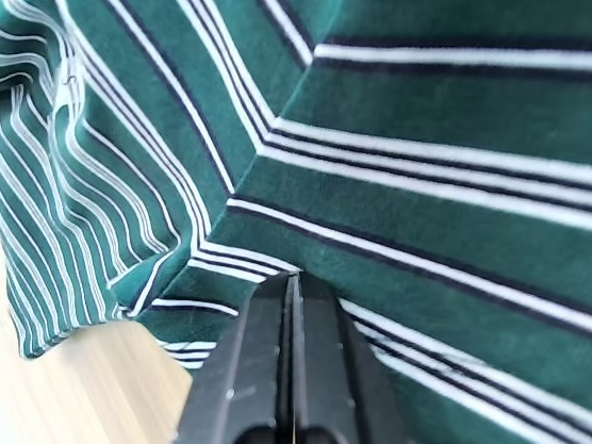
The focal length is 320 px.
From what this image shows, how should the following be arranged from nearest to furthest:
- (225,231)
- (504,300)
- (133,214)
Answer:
(504,300) → (225,231) → (133,214)

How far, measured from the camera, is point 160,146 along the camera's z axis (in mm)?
109

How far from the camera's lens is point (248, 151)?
9.2 centimetres

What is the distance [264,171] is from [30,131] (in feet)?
0.55

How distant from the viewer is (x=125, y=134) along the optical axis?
11.3 centimetres

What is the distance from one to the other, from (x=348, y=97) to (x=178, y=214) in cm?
7.5

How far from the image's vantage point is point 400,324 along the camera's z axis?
0.268 ft

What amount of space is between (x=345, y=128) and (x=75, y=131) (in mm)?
104

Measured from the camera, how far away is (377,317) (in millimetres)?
84

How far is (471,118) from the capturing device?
6.2 cm

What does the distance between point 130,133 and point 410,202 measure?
0.10 metres

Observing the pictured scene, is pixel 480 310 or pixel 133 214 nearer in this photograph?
pixel 480 310

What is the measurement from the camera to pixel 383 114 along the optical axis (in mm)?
68

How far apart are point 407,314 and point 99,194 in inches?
5.25

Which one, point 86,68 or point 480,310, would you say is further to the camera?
point 86,68

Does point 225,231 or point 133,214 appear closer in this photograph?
point 225,231

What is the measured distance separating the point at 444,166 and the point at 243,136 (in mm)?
53

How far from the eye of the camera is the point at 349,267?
0.09 m

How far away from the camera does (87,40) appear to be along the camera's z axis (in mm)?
102

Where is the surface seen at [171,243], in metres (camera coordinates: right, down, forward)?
(-0.048, 0.008, 0.122)

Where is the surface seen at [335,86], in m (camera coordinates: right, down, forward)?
(0.008, -0.028, 0.069)

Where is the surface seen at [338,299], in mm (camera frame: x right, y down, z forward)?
(11, 20, 83)

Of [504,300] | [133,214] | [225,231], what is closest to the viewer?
[504,300]
